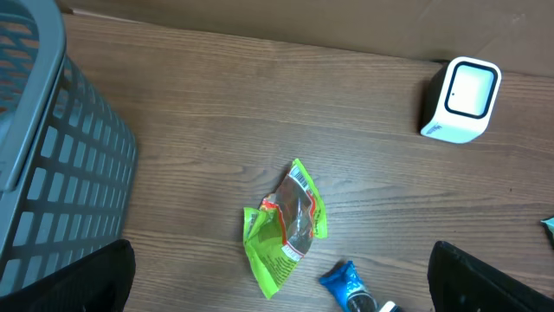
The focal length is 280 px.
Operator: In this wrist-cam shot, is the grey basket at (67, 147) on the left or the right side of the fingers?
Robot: Left.
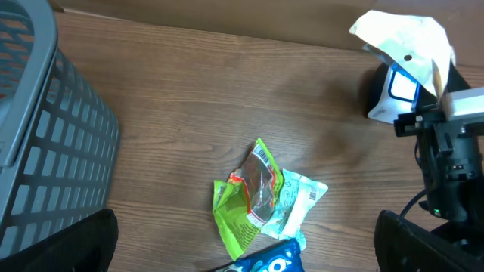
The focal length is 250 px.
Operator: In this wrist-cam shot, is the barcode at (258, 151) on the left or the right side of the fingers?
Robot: Right.
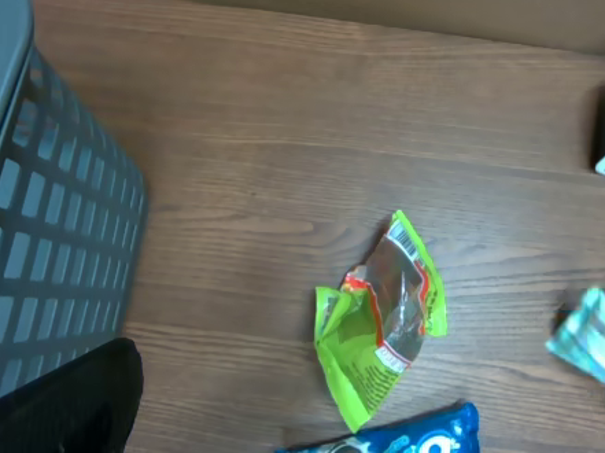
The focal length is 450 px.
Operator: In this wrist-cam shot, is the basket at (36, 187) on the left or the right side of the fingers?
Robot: Left.
